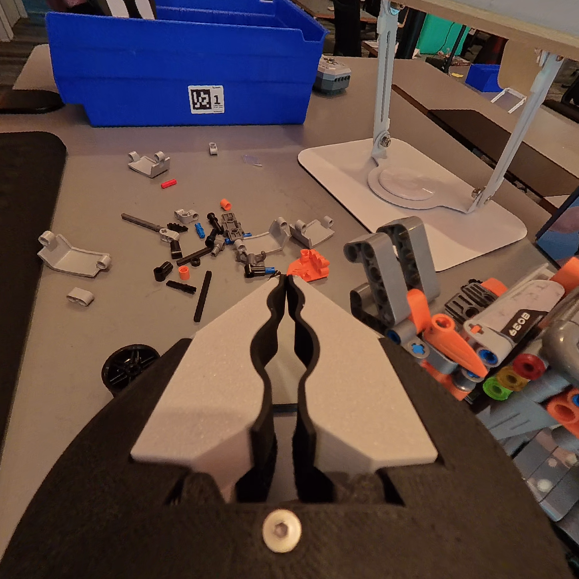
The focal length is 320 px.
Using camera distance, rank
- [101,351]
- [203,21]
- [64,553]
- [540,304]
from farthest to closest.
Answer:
[203,21]
[101,351]
[540,304]
[64,553]

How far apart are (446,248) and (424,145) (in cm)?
22.1

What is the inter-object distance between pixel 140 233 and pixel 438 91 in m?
0.625

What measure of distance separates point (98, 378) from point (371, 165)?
357 mm

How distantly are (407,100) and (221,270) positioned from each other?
51.0 centimetres

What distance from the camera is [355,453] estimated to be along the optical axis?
63 mm

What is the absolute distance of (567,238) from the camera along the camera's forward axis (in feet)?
0.975

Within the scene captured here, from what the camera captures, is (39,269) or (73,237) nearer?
(39,269)

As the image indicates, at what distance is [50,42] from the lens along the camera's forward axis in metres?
0.315

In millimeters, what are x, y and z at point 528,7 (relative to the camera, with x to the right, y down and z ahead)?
(138, -162, 200)

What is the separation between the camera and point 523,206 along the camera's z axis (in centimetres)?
37.6

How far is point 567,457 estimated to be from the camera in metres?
0.134

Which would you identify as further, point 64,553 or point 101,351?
point 101,351

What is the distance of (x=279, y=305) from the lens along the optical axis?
0.408 ft

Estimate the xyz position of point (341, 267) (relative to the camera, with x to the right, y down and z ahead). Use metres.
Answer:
(0.043, -0.017, 0.275)

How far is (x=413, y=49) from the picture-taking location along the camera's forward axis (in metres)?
0.977

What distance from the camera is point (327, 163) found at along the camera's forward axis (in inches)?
15.23
